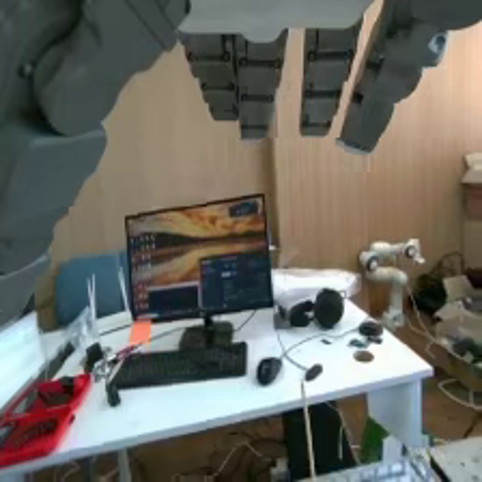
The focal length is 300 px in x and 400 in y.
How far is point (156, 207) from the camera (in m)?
2.633
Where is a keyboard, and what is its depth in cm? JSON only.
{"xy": [138, 371], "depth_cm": 95.5}
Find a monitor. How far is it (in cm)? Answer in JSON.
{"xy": [207, 259], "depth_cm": 108.7}
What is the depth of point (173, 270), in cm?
109.4
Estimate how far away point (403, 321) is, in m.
2.558
